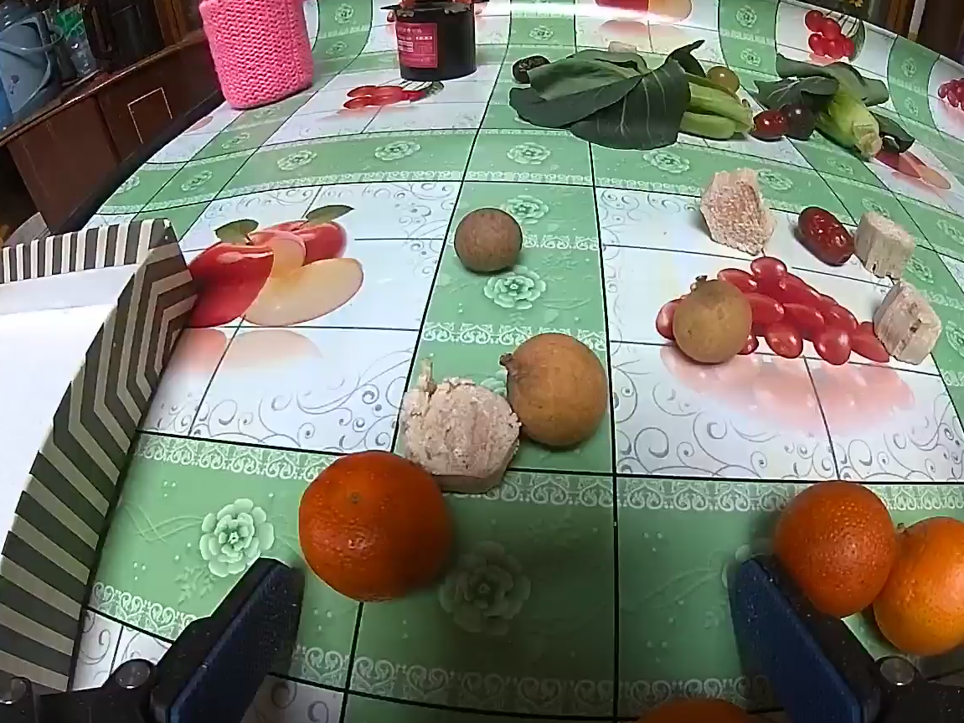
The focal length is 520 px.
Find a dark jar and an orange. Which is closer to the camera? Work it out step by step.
Dark jar: at (435, 30), depth ≈ 27.6 cm
Orange: at (373, 522), depth ≈ 9.5 cm
Depths: 9.5 < 27.6
Closer to the camera: orange
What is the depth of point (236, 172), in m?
0.237
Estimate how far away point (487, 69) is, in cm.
32.6
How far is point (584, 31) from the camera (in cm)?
36.6
